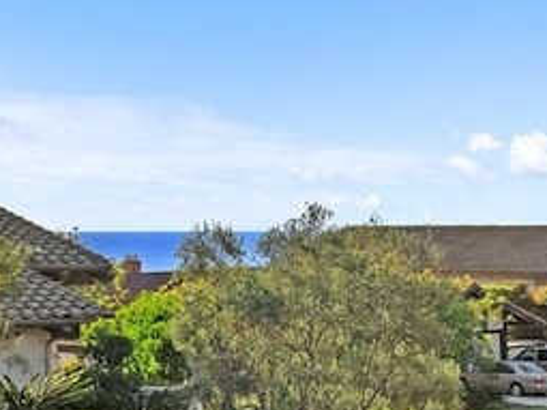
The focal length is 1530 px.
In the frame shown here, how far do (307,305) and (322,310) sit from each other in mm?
226

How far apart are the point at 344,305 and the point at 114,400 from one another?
11.4ft

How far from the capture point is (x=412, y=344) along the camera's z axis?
21.7 m

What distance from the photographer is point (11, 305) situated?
2012 centimetres

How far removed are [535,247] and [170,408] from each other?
190 ft

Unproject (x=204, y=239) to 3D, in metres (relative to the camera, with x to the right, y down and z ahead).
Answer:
(-0.98, 0.49, 21.76)

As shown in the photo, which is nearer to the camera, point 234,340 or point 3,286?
point 3,286

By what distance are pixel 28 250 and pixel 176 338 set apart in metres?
6.75

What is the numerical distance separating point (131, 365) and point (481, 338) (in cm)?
1764

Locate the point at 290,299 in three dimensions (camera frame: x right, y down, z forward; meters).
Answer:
(0.23, 1.27, 20.73)

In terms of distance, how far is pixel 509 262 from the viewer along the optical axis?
74.4m

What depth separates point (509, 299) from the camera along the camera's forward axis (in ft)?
213

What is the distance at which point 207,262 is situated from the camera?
70.9ft

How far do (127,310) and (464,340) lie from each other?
5682 mm

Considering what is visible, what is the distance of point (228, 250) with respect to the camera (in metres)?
21.8

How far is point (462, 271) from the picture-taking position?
75283mm

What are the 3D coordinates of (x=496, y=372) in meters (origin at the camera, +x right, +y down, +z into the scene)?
(7.83, 5.89, 54.62)

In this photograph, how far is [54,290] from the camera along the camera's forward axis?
831 inches

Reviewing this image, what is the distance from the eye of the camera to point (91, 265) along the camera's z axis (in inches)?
967

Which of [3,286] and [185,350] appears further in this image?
[185,350]
